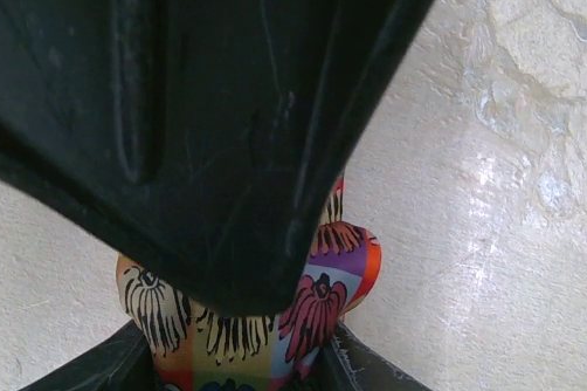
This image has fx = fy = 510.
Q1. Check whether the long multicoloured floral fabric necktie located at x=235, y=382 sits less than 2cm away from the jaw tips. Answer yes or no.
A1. No.

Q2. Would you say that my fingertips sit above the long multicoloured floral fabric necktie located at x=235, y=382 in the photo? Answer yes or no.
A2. Yes.

